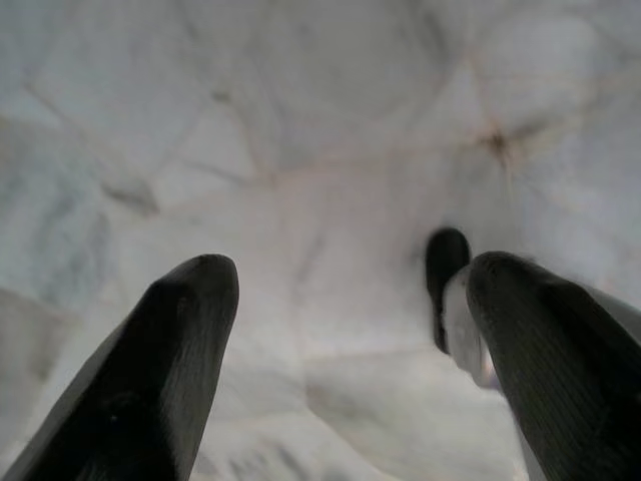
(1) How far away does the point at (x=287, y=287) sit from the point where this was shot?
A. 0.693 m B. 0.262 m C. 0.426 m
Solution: A.
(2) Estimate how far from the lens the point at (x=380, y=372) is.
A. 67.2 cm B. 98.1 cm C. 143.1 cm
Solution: A.
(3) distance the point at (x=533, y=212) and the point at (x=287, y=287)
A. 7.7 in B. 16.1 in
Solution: B.
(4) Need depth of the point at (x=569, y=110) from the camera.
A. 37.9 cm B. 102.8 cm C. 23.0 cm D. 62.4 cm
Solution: D.
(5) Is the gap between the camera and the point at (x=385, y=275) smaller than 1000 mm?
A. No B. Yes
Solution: B.
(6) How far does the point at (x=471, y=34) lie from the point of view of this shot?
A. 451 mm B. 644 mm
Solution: B.
